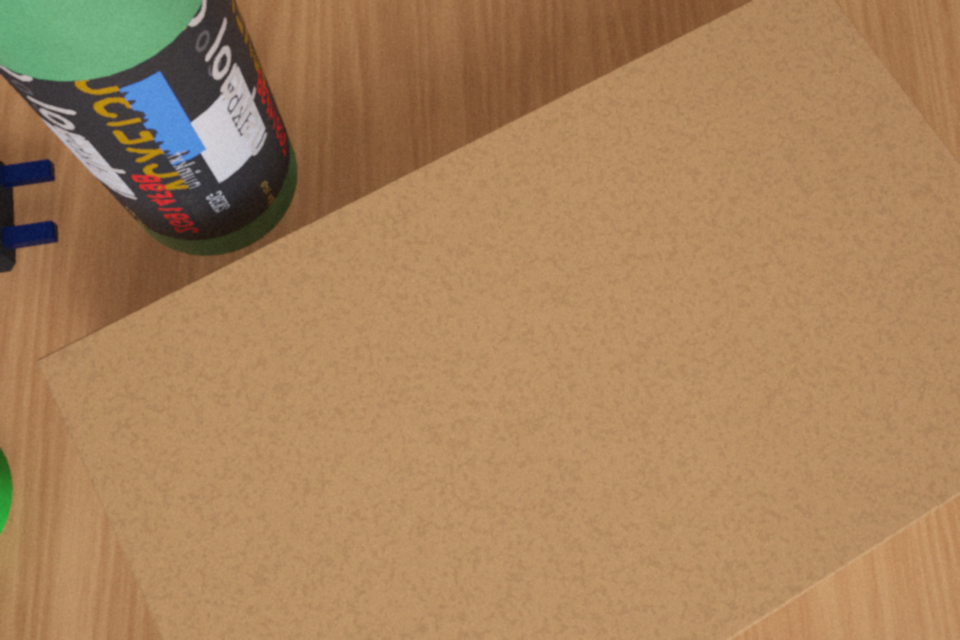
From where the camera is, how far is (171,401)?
236mm

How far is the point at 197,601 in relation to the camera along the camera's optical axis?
0.223 metres

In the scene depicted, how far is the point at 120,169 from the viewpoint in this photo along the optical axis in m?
0.235

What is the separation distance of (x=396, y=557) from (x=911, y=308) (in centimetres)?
15.6

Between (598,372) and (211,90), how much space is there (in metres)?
0.123

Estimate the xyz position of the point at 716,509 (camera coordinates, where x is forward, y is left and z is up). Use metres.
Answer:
(0.232, -0.062, -0.049)

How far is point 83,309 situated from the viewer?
0.294 meters

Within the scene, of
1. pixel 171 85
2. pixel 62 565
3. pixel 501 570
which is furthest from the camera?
pixel 62 565

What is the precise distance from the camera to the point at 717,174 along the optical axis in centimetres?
25.8

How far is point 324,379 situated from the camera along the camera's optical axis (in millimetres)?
239

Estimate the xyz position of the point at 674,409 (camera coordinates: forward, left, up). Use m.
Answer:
(0.239, -0.052, -0.024)

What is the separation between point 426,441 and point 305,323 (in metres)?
0.046

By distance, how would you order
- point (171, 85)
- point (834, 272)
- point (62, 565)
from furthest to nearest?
point (62, 565)
point (834, 272)
point (171, 85)

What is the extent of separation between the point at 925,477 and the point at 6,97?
0.318m

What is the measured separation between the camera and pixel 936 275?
0.823 ft

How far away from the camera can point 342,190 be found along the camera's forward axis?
308mm

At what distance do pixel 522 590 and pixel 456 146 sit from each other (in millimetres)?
157

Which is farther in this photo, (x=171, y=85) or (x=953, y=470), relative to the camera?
(x=953, y=470)

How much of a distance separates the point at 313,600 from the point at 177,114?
0.125 m

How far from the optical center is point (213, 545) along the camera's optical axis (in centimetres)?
22.7

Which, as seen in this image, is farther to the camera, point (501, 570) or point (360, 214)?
point (360, 214)

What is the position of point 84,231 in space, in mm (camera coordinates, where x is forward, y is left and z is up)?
(301, 134, 30)

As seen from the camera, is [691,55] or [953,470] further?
[691,55]
